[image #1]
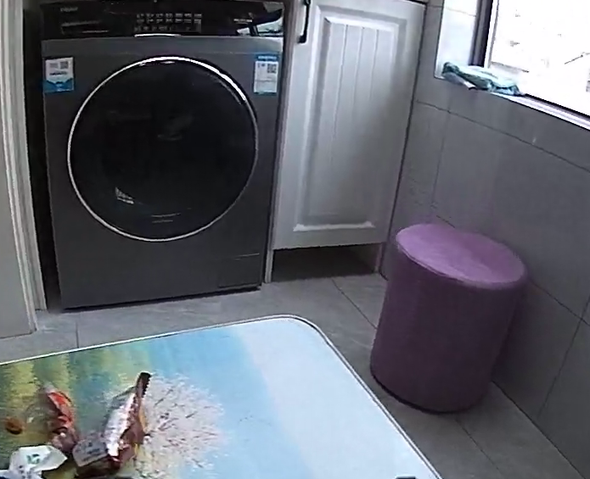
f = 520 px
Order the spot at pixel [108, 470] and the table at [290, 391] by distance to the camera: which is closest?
spot at pixel [108, 470]
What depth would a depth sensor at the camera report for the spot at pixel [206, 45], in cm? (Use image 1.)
120.1
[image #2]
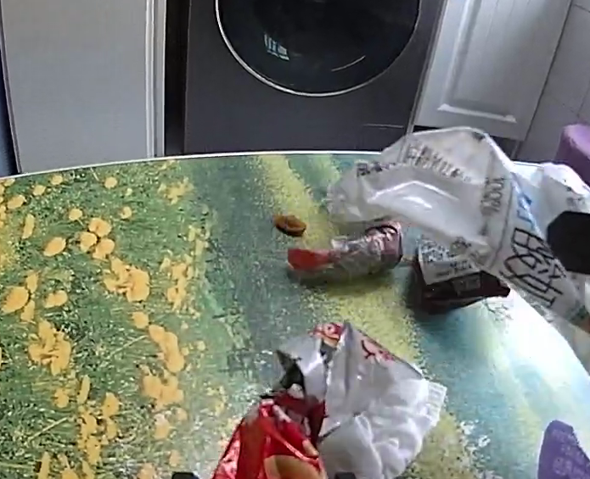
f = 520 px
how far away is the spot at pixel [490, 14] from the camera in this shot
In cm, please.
125.5
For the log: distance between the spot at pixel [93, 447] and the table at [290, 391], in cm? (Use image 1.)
18.4
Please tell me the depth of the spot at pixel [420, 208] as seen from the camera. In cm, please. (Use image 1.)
153.8
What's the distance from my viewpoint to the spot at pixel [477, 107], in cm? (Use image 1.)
127.9
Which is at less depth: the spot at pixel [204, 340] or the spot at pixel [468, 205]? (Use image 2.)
spot at pixel [468, 205]
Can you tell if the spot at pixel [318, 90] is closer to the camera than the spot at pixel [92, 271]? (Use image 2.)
nope
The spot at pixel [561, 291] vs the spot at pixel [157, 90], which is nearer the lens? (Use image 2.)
spot at pixel [561, 291]
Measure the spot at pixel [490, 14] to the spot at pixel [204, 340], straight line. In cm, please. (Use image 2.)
135.2
